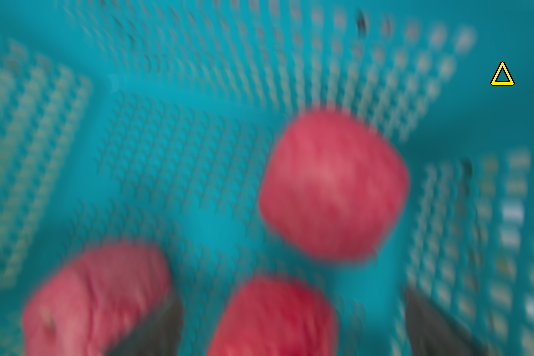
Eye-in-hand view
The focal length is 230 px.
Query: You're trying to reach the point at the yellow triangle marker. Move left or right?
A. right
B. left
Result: A
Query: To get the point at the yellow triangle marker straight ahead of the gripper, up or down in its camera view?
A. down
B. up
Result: B
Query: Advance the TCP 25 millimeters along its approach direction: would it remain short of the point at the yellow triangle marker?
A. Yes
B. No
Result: A
